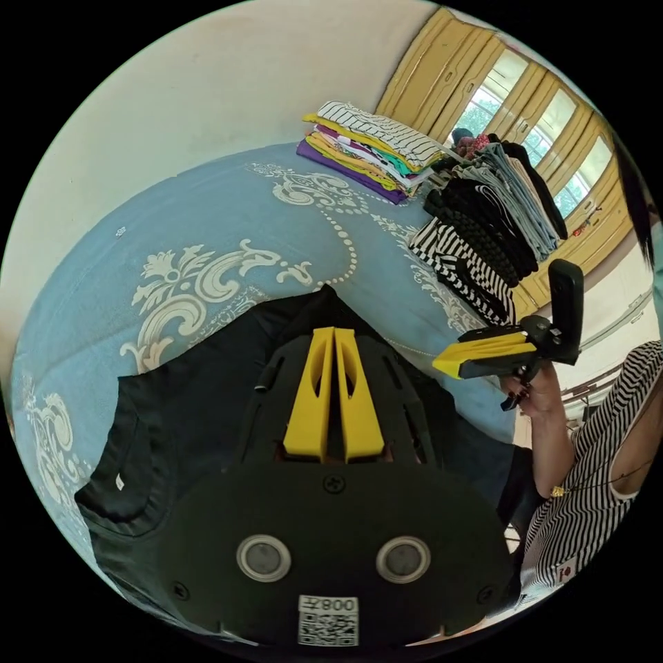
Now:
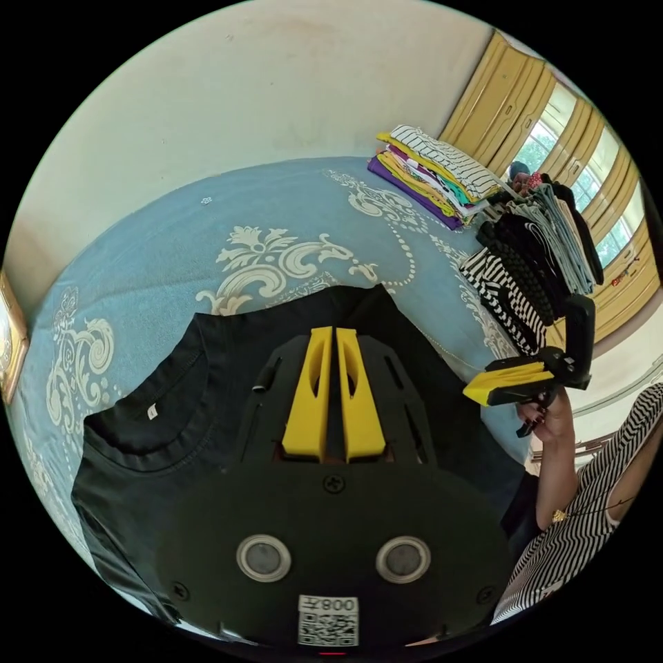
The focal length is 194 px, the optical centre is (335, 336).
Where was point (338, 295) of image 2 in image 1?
[263, 315]
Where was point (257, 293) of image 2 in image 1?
[177, 333]
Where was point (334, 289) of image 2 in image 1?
[260, 306]
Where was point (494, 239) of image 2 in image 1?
[443, 207]
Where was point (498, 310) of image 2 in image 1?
[459, 284]
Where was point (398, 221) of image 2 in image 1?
[333, 205]
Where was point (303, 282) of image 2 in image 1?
[225, 305]
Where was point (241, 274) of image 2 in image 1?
[157, 313]
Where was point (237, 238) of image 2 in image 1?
[150, 270]
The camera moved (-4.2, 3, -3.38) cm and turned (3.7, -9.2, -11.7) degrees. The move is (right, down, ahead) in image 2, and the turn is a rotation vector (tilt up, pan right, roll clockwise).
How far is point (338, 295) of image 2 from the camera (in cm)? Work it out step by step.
Match in image 1: (263, 315)
Lens distortion: small
With the camera's turn undone = (263, 315) rotated by (-3.7, 9.2, 11.7) degrees = (301, 318)
Disparity in x = 301 - 338 = -37 px
Pixels from centre = 301 - 335 = -34 px
Depth = (focal length * move right - pixels from centre * move ahead) / disparity = (194 * (-4.2) - (-34) * (-3.38)) / (-37) = (-814.8 - 114.92) / (-37) = -929.72 / (-37) = 25.1 cm
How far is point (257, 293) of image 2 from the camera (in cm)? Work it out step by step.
Match in image 1: (177, 333)
Lens distortion: too large to triangulate
Depth by eye: about 23.1 cm
